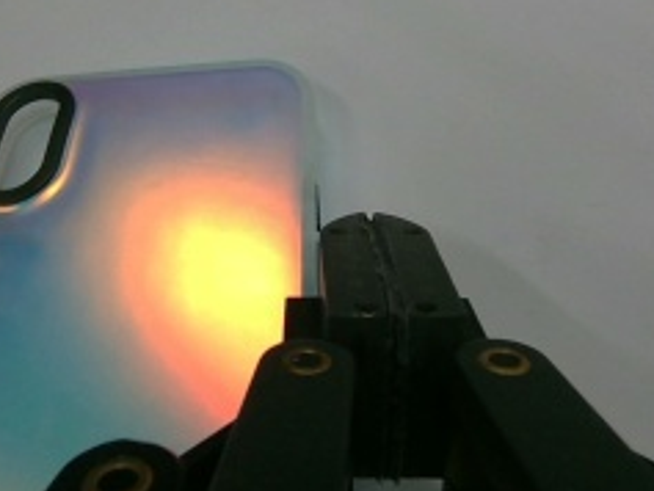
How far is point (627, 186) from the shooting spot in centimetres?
12.5

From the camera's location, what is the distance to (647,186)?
12.5 cm

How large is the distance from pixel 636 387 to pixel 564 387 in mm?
49

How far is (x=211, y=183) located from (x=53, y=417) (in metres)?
0.05

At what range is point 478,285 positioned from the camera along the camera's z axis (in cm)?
11.5

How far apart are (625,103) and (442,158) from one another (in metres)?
0.04

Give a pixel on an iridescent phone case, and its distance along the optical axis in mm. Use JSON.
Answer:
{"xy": [120, 313], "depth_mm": 99}

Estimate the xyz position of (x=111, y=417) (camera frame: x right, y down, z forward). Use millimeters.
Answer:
(-33, 27, 92)

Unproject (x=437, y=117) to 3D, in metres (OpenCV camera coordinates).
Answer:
(0.025, -0.029, 0.135)

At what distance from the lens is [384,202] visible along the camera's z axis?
125 mm

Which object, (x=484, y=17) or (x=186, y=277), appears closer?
(x=186, y=277)

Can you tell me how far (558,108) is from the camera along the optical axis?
13.5cm

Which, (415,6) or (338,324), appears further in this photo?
(415,6)

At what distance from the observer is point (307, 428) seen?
60mm

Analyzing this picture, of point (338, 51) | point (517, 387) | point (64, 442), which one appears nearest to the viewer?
point (517, 387)

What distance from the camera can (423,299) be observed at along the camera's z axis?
0.08 metres

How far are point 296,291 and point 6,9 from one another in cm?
12.4

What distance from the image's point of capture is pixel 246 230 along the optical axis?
0.11 m
